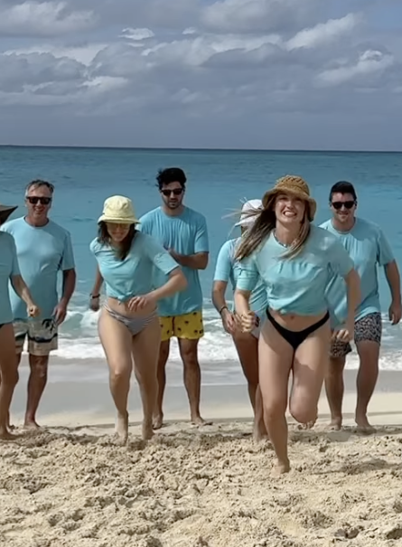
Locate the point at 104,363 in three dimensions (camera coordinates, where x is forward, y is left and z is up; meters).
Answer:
(10.31, 0.97, -0.90)

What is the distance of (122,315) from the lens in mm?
6677

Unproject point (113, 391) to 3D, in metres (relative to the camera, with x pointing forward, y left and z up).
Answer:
(6.67, 0.57, -0.77)

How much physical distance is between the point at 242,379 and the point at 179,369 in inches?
26.2

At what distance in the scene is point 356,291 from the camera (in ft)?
18.9

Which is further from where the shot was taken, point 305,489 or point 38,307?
point 38,307

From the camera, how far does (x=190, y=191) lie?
42281 mm

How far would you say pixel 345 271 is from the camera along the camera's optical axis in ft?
18.5

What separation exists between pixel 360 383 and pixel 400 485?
196 cm

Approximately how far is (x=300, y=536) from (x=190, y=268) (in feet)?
10.9

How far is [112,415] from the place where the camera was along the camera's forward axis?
8.16 meters

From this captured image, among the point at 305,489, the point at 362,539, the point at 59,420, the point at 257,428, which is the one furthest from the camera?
the point at 59,420

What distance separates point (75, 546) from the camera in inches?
174

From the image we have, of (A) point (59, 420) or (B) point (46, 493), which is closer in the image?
(B) point (46, 493)

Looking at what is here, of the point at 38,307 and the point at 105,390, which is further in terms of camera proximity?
the point at 105,390

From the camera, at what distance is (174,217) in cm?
758

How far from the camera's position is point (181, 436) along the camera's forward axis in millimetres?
7043

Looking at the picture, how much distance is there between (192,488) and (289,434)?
5.78ft

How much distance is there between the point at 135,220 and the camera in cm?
659

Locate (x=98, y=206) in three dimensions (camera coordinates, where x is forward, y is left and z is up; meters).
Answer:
(33.32, 3.33, 2.18)

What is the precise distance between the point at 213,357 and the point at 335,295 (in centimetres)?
433

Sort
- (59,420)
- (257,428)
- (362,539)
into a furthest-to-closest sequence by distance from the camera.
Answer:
(59,420)
(257,428)
(362,539)

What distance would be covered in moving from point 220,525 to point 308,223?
1.84 metres
